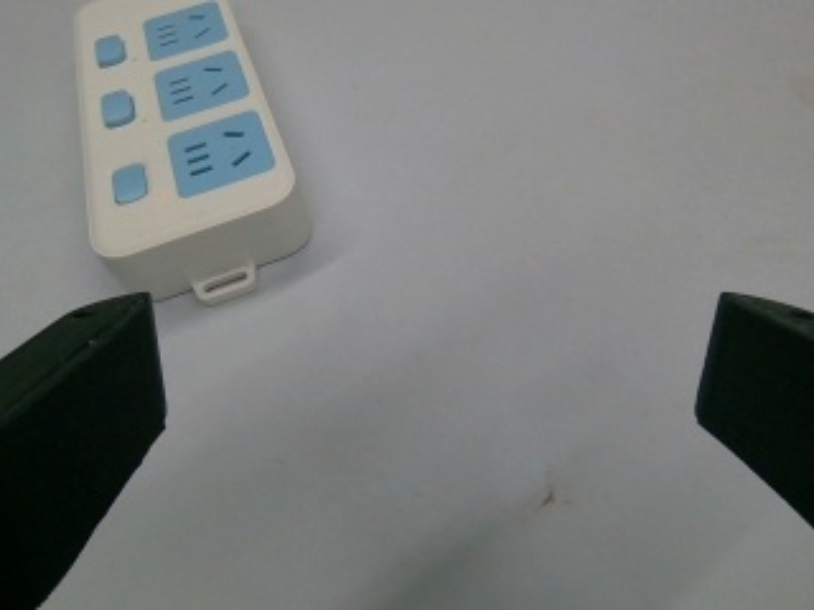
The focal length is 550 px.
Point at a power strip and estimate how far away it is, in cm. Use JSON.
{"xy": [197, 209], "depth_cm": 17.9}
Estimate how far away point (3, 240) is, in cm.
22.2
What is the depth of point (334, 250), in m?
0.20
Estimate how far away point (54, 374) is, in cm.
6.7
